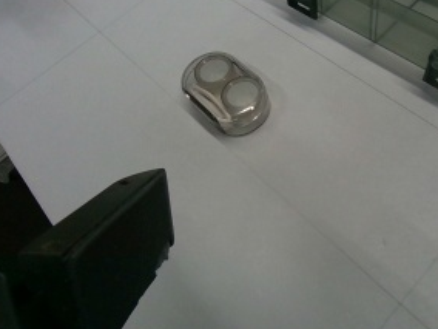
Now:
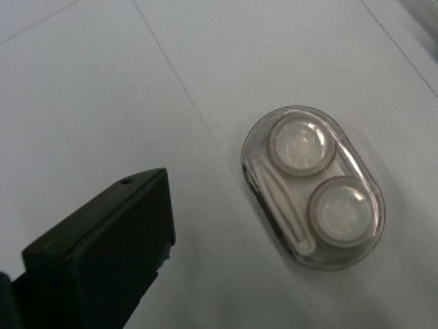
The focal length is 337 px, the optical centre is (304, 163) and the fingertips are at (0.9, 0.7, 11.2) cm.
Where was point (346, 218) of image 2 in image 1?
[245, 95]
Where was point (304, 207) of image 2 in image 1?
[220, 99]
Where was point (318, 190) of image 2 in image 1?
[226, 87]
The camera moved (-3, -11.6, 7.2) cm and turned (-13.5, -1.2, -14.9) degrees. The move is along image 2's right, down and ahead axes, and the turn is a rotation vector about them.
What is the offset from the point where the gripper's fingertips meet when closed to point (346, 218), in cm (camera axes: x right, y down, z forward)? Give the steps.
Same point in image 1: (245, 95)
Lens distortion: small
Corrected for the turn = (245, 95) rotated by (13.5, 1.2, 14.9) degrees = (279, -6)
Shift in y = -6 - 218 = -224 px
Pixels from centre = -6 - 163 = -169 px
Depth = (focal length · move down - pixels from centre · move ahead) / shift = (337 · (-11.6) - (-169) · 7.2) / (-224) = (-3909.2 - (-1216.8)) / (-224) = -2692.4 / (-224) = 12.0 cm
Right of the camera = (x - centre x) · depth / focal length = (346 - 304) · 12.0 / 337 = 1.5 cm
Down from the camera = (y - centre y) · depth / focal length = (218 - 163) · 12.0 / 337 = 2.0 cm
From the fingertips = (right, down, depth) - fingertips = (1.5, 2.0, 12.0) - (0.9, 0.7, 11.2) = (0.6, 1.3, 0.8) cm
Between the fingers? maybe
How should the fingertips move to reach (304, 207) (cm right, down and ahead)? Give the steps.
Same point in image 1: (220, 99)
Lens distortion: small
Corrected for the turn = (220, 99) rotated by (13.5, 1.2, 14.9) degrees = (252, -8)
Shift in y = -8 - 207 = -215 px
Pixels from centre = -8 - 163 = -171 px
Depth = (focal length · move down - pixels from centre · move ahead) / shift = (337 · (-11.6) - (-171) · 7.2) / (-215) = (-3909.2 - (-1231.2)) / (-215) = -2678 / (-215) = 12.5 cm
Right of the camera = (x - centre x) · depth / focal length = (304 - 304) · 12.5 / 337 = 0.0 cm
Down from the camera = (y - centre y) · depth / focal length = (207 - 163) · 12.5 / 337 = 1.6 cm
From the fingertips = (right, down, depth) - fingertips = (0.0, 1.6, 12.5) - (0.9, 0.7, 11.2) = (-0.9, 0.9, 1.3) cm
Between the fingers? maybe
